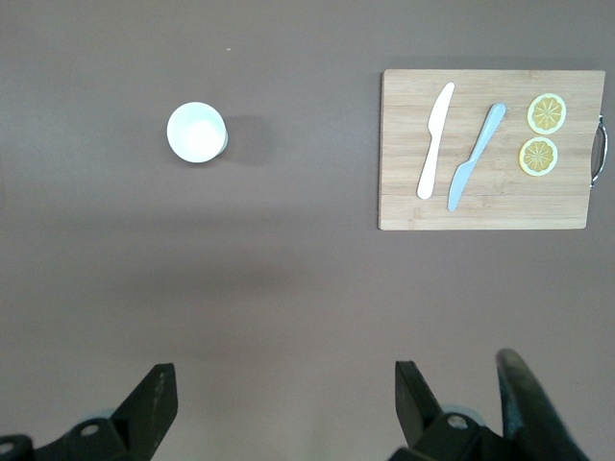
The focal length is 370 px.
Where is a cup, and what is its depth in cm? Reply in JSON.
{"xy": [197, 134], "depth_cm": 50.9}
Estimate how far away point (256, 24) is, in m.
0.536
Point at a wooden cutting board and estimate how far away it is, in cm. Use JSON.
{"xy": [503, 197], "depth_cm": 57.2}
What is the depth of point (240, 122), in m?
0.558
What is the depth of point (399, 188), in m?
0.567
